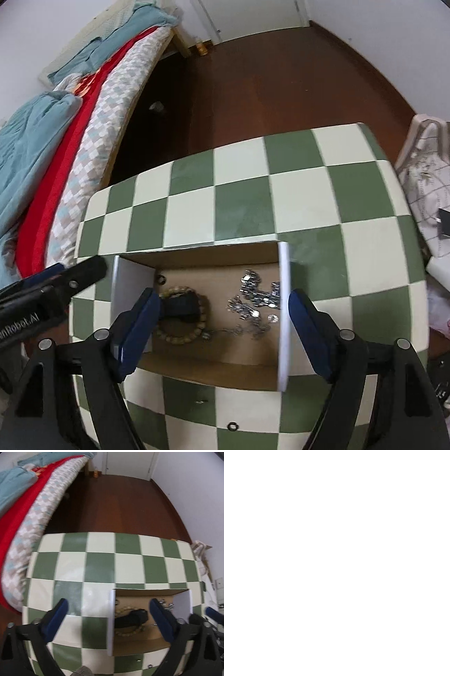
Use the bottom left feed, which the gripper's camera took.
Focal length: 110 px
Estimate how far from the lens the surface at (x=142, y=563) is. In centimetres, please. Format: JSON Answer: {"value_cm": 27.2}
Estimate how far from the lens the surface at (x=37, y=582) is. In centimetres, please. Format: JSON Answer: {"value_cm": 22.1}
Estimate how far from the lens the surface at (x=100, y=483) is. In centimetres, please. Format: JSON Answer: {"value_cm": 124.3}
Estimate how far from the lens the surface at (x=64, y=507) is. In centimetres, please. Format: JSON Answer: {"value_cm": 93.9}
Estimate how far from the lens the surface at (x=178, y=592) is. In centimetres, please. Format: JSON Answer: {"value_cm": 20.6}
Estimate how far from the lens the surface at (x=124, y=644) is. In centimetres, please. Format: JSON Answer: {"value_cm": 17.8}
